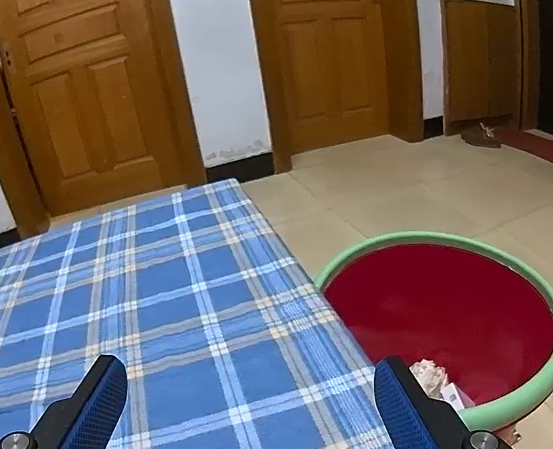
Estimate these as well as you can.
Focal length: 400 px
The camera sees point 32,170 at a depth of 187 centimetres.
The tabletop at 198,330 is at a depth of 31 centimetres.
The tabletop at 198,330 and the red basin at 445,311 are 29 centimetres apart.
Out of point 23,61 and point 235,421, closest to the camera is point 235,421.
